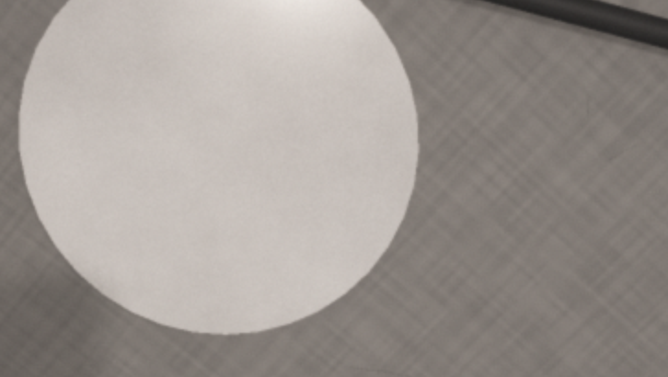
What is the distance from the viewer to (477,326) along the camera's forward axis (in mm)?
240

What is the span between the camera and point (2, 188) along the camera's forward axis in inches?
8.90

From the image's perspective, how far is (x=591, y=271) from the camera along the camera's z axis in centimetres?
23.7

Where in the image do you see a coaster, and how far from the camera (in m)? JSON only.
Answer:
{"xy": [218, 135], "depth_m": 0.221}

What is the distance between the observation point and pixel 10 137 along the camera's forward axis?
0.223 metres

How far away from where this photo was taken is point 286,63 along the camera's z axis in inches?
8.55

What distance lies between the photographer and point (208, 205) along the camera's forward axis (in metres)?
0.225
